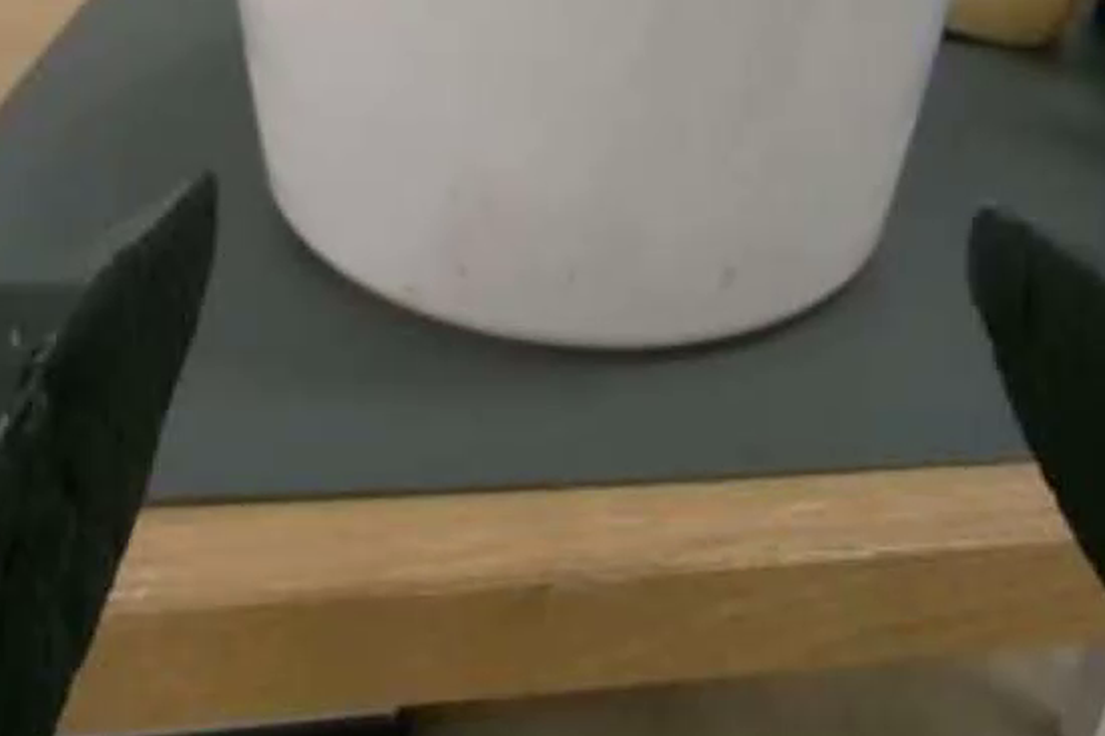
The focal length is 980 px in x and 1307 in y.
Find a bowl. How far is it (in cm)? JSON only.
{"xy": [597, 15], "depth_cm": 19.7}
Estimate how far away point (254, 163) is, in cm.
31.8
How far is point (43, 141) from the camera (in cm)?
32.8
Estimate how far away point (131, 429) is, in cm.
10.9
